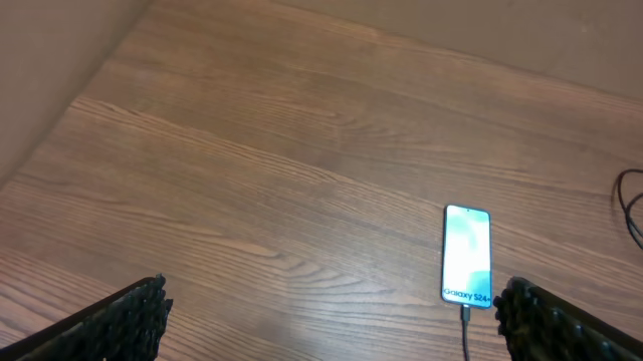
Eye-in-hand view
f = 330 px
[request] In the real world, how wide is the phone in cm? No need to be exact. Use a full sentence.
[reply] The physical width of the phone comes out to 8 centimeters.
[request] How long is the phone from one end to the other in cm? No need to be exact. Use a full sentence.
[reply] At its longest, the phone measures roughly 16 centimeters.
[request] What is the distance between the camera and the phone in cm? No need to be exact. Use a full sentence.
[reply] Along the camera's viewing axis, the phone is 55 centimeters out.
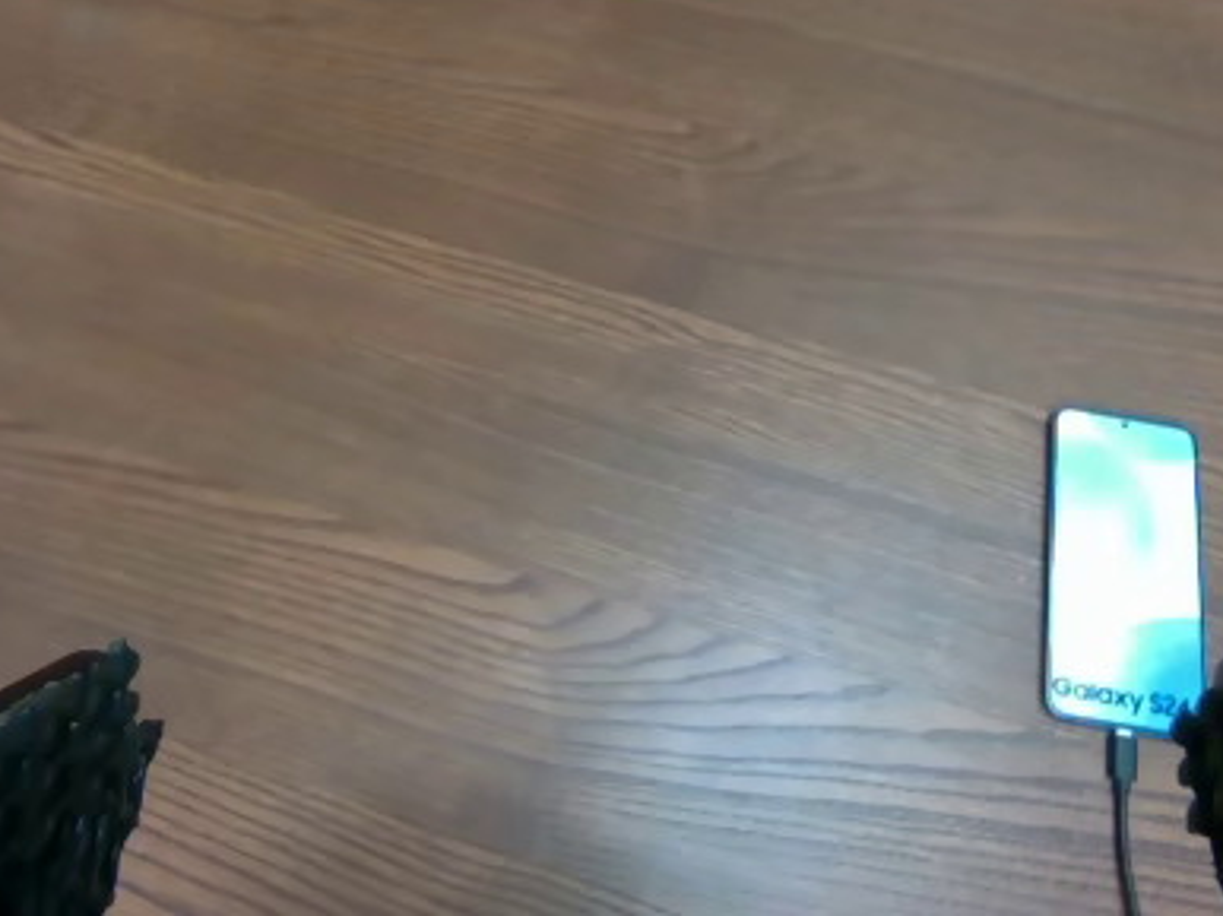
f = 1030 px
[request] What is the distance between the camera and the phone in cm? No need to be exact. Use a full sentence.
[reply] Along the camera's viewing axis, the phone is 50 centimeters out.
